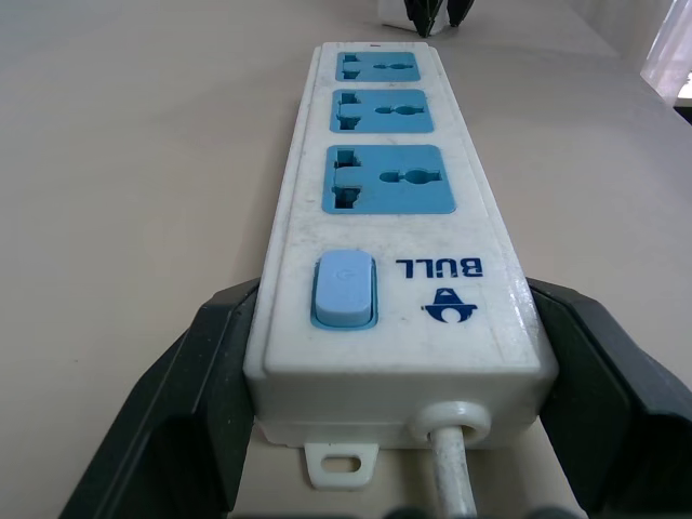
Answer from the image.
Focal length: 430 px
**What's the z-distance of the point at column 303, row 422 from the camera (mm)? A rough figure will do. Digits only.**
84

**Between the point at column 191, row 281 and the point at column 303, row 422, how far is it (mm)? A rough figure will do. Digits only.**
62

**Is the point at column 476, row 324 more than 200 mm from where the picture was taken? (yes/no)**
no

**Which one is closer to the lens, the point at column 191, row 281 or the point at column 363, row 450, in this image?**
point at column 363, row 450

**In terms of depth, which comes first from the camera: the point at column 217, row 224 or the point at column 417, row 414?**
point at column 417, row 414

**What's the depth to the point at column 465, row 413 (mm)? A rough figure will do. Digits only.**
78

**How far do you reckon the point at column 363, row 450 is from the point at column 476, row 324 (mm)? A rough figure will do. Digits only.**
38

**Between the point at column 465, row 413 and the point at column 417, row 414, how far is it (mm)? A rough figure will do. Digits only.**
9

